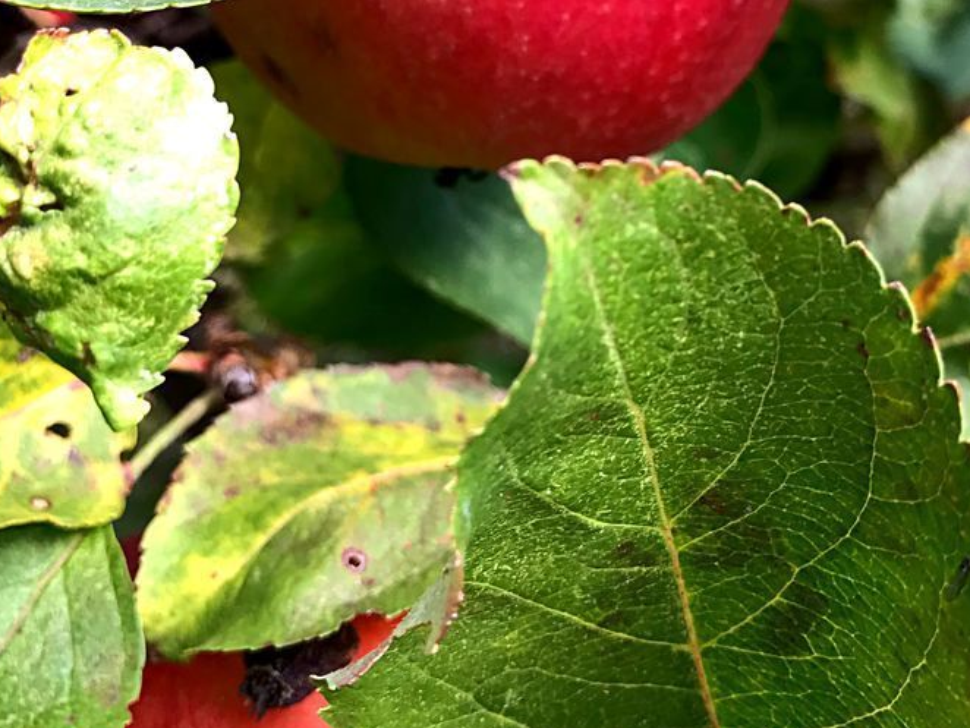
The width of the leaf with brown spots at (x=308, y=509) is 30 mm.
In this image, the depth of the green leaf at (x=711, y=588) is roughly 220 mm.
